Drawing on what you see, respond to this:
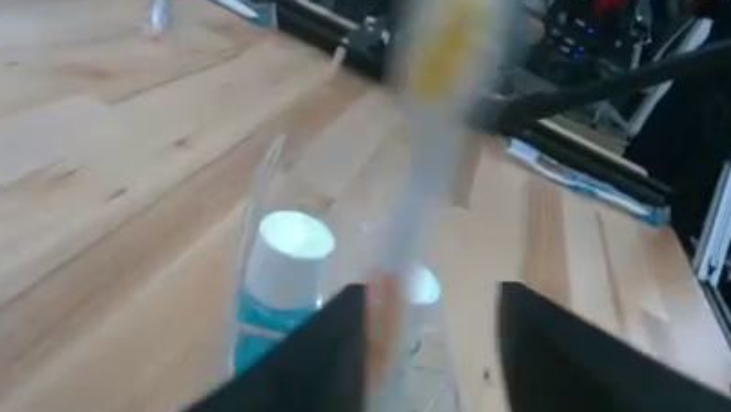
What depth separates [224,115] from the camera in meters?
0.44

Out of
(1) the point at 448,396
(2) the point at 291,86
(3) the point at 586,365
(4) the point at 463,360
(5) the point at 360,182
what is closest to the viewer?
(3) the point at 586,365

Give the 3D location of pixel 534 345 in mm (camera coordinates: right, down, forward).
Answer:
(25, 20, 85)

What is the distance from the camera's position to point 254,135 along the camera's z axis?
1.427ft

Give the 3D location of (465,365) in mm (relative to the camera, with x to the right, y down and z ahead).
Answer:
(53, 85, 309)

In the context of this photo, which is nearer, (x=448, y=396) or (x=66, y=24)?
(x=448, y=396)

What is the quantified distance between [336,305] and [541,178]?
556 millimetres

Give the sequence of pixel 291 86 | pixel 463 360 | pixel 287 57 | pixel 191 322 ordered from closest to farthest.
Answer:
1. pixel 191 322
2. pixel 463 360
3. pixel 291 86
4. pixel 287 57

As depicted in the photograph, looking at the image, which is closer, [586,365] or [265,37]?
[586,365]

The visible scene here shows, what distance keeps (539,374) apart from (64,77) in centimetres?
39.9

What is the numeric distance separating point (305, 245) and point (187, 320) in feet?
0.37

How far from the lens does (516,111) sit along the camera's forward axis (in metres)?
0.64

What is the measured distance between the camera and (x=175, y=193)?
33.5 cm

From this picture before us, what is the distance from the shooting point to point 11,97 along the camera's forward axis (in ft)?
1.15

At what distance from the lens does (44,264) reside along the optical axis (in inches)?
10.03

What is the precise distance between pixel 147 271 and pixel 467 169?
34.0 cm

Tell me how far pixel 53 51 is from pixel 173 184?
16.4cm

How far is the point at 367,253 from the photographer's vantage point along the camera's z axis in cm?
36.4

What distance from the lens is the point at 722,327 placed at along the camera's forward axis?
1.583 feet

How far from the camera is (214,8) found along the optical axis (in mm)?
647

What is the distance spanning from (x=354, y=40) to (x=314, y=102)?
166 millimetres

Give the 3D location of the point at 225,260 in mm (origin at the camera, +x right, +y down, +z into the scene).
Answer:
(-71, 28, 304)

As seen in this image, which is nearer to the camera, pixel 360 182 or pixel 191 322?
pixel 191 322
